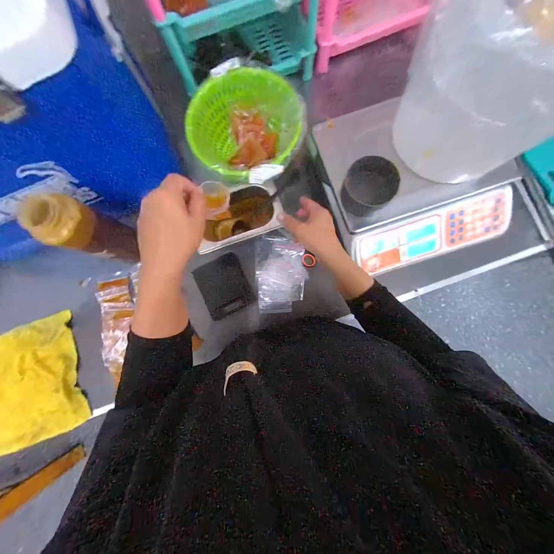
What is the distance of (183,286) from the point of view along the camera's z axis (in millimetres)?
505

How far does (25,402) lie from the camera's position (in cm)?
51.5

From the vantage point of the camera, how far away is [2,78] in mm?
228

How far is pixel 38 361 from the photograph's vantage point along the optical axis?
1.749 feet

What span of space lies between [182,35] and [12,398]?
81.4cm

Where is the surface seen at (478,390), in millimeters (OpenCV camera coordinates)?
(214, 121, 248)

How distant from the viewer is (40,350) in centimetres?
53.9

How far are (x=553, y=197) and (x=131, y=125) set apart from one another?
0.855 metres

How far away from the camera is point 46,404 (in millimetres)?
518

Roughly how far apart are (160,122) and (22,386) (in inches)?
25.70

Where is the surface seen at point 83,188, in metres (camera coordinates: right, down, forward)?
(-0.340, -0.155, 0.409)

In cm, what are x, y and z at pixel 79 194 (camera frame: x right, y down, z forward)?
(-34.8, -14.6, 41.1)

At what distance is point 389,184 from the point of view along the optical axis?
0.383 meters

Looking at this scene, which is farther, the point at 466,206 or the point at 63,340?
the point at 63,340

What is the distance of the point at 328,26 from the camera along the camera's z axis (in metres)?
0.504

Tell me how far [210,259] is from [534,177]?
709mm

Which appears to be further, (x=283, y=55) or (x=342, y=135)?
(x=283, y=55)

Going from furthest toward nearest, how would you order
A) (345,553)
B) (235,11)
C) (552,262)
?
(552,262) → (235,11) → (345,553)

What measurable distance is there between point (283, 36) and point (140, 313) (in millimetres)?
703

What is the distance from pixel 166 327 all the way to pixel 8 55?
302mm

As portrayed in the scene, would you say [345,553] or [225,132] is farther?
[225,132]

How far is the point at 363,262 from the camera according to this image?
483 mm

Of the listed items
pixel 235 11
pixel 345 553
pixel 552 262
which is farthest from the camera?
pixel 552 262
